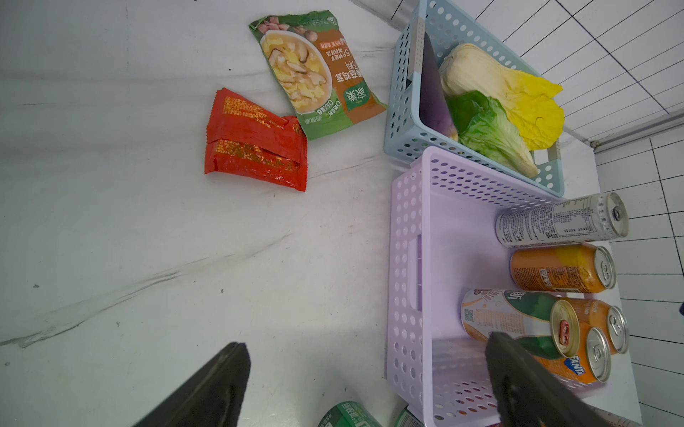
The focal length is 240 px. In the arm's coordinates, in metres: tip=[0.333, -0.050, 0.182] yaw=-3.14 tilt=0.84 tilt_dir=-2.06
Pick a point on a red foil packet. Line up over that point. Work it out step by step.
Red foil packet: at (255, 141)
Where the gripper would land: (272, 306)
Gap right in the picture ≈ -0.033 m
Gap up in the picture ≈ 0.147 m
Picture right, in the arm's axes = (cos(yaw), sin(yaw)) = (cos(-3.14), sin(-3.14)) = (-1.000, -0.002)
Picture up, in the arm's axes = (-sin(yaw), cos(yaw)) = (0.002, -1.000)
Move = gap right × picture right + gap up × picture up = -0.033 × (-1.000, -0.002) + 0.147 × (0.002, -1.000) = (0.033, -0.147) m
New position = tip + move = (0.333, -0.050) + (0.033, -0.147) = (0.366, -0.197) m
Distance to move = √(0.033² + (-0.147)²) = 0.151 m
Lined up to begin with (within 0.02 m)? 0.151 ≥ 0.02, so no
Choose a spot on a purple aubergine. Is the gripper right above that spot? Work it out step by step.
Purple aubergine: at (433, 111)
Where the gripper would land: (272, 306)
Gap right in the picture ≈ 0.175 m
Gap up in the picture ≈ 0.224 m
Picture right, in the arm's axes = (cos(yaw), sin(yaw)) = (cos(-3.14), sin(-3.14)) = (-1.000, -0.002)
Picture up, in the arm's axes = (-sin(yaw), cos(yaw)) = (0.002, -1.000)
Move = gap right × picture right + gap up × picture up = 0.175 × (-1.000, -0.002) + 0.224 × (0.002, -1.000) = (-0.175, -0.224) m
New position = tip + move = (0.333, -0.050) + (-0.175, -0.224) = (0.158, -0.274) m
Distance to move = √((-0.175)² + (-0.224)²) = 0.284 m
Lined up (within 0.02 m)? 0.284 ≥ 0.02, so no
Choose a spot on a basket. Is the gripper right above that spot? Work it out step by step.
Basket: at (452, 29)
Where the gripper would land: (272, 306)
Gap right in the picture ≈ 0.215 m
Gap up in the picture ≈ 0.361 m
Picture right, in the arm's axes = (cos(yaw), sin(yaw)) = (cos(-3.14), sin(-3.14)) = (-1.000, -0.002)
Picture up, in the arm's axes = (-sin(yaw), cos(yaw)) = (0.002, -1.000)
Move = gap right × picture right + gap up × picture up = 0.215 × (-1.000, -0.002) + 0.361 × (0.002, -1.000) = (-0.214, -0.361) m
New position = tip + move = (0.333, -0.050) + (-0.214, -0.361) = (0.119, -0.411) m
Distance to move = √((-0.214)² + (-0.361)²) = 0.420 m
Lined up (within 0.02 m)? 0.420 ≥ 0.02, so no
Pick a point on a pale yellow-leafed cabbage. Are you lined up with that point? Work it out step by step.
Pale yellow-leafed cabbage: at (523, 92)
Where the gripper would land: (272, 306)
Gap right in the picture ≈ 0.322 m
Gap up in the picture ≈ 0.278 m
Picture right, in the arm's axes = (cos(yaw), sin(yaw)) = (cos(-3.14), sin(-3.14)) = (-1.000, -0.002)
Picture up, in the arm's axes = (-sin(yaw), cos(yaw)) = (0.002, -1.000)
Move = gap right × picture right + gap up × picture up = 0.322 × (-1.000, -0.002) + 0.278 × (0.002, -1.000) = (-0.321, -0.279) m
New position = tip + move = (0.333, -0.050) + (-0.321, -0.279) = (0.012, -0.329) m
Distance to move = √((-0.321)² + (-0.279)²) = 0.425 m
Lined up (within 0.02 m)? 0.425 ≥ 0.02, so no
